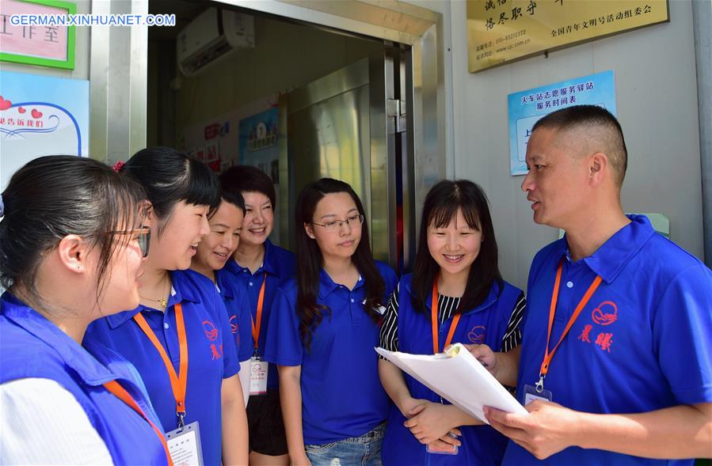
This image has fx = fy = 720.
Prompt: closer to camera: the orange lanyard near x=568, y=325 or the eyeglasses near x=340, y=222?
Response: The orange lanyard

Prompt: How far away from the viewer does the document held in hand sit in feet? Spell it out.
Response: Four feet

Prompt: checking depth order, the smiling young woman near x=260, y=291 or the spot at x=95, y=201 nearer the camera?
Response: The spot at x=95, y=201

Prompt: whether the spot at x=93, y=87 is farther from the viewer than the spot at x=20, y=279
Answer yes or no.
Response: Yes

